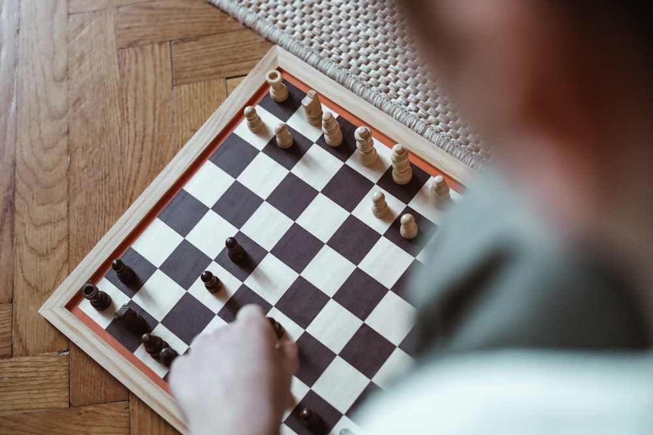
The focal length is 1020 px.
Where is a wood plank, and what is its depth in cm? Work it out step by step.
Position in the image: (91, 169)
Edges: (91, 404), (95, 12)
Size in the image = sqrt((95 - 91)**2 + (404 - 12)**2) = 392 px
Actual size ~ 37.0 cm
Depth = focal length * actual size / size in the image = 1020 * 37.0 / 392 = 96.3 cm
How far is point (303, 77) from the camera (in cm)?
94.1
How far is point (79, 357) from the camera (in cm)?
90.2
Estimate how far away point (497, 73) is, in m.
0.50
